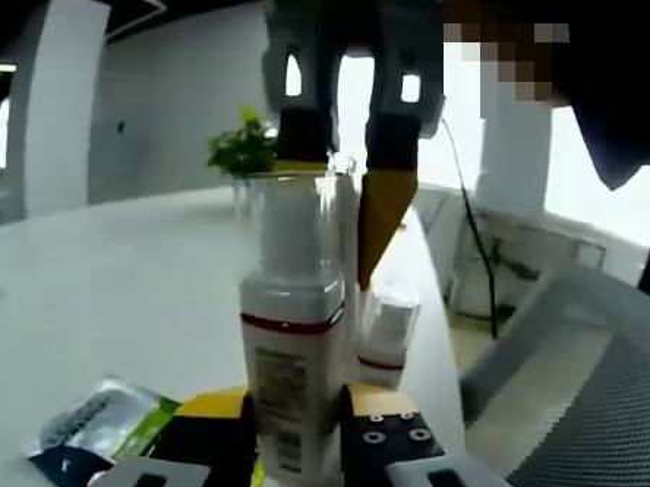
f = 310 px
Question: Viewed upside down, would the small bottle seen at (292, 293) look lower in the photo than the plant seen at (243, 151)?
Answer: No.

Question: To make 'the small bottle seen at (292, 293) is ___ the camera than the plant' false, which would you put in the blank, farther from or closer to?
Answer: Farther from.

Question: Reading the picture as a north-up map, is the small bottle seen at (292, 293) further south than the plant?
Answer: Yes.

